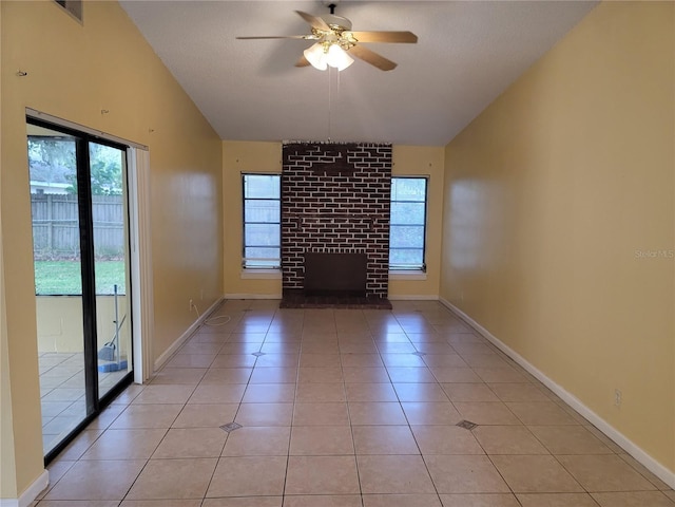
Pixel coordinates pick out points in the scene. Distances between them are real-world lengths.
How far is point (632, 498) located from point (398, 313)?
11.8ft

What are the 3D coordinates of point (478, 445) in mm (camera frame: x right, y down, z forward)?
(825, 1122, 2262)

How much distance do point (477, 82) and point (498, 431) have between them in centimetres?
308

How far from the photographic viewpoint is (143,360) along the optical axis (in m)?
3.03

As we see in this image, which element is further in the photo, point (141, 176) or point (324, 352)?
point (324, 352)

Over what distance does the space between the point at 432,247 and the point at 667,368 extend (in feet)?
14.1

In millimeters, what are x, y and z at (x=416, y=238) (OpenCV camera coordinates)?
(1274, -248, 6254)

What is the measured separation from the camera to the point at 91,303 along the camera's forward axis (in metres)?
2.41

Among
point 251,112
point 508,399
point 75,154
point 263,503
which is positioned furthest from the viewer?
point 251,112

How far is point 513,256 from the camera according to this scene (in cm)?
362

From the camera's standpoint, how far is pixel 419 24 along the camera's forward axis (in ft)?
9.34

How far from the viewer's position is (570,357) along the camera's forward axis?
9.05 feet

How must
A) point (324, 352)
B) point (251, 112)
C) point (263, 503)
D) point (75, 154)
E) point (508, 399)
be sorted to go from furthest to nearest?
point (251, 112) → point (324, 352) → point (508, 399) → point (75, 154) → point (263, 503)

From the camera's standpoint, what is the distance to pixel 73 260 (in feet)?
7.64

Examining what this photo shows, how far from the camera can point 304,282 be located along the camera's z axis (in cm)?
606

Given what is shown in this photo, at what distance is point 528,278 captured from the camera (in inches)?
131

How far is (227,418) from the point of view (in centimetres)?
253

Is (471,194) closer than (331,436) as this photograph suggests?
No

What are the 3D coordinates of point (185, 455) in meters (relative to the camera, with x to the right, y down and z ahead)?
(-0.84, 1.12, 2.13)

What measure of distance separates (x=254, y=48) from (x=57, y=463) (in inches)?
122

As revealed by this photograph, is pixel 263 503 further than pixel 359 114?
No

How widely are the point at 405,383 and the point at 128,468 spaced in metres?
1.96

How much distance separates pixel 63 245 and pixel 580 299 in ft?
10.9
